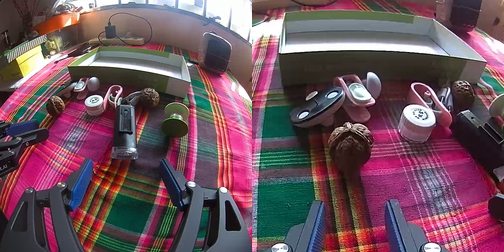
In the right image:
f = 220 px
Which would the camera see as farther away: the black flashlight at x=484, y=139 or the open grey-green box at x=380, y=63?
The open grey-green box
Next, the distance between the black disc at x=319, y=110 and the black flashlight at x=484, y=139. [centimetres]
13.0 centimetres
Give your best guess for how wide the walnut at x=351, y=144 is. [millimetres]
28 millimetres
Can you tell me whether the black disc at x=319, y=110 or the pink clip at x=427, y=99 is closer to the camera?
The black disc
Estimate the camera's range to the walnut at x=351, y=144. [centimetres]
12.6 centimetres
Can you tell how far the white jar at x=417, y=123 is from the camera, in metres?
0.158 metres
